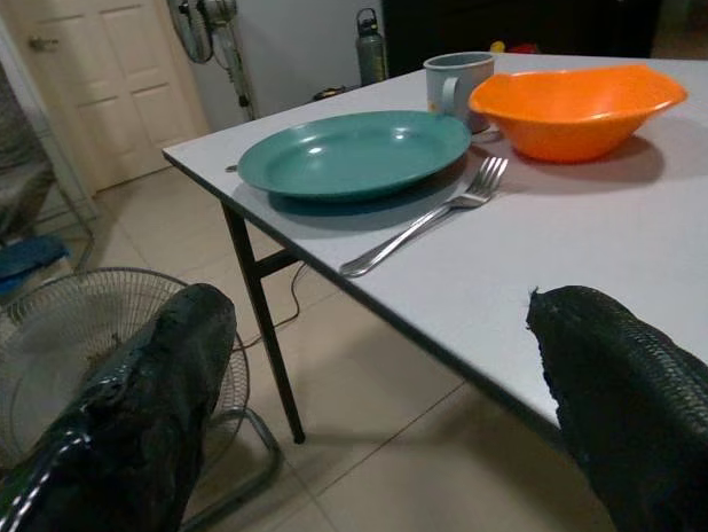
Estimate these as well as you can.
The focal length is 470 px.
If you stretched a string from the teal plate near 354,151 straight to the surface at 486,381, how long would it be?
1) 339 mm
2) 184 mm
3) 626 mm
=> 1
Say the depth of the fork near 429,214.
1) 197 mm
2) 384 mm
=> 2
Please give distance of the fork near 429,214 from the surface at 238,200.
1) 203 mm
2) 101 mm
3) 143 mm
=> 1
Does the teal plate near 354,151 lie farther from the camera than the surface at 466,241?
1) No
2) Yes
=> 2
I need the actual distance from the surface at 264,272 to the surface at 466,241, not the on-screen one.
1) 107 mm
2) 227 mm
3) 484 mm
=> 3
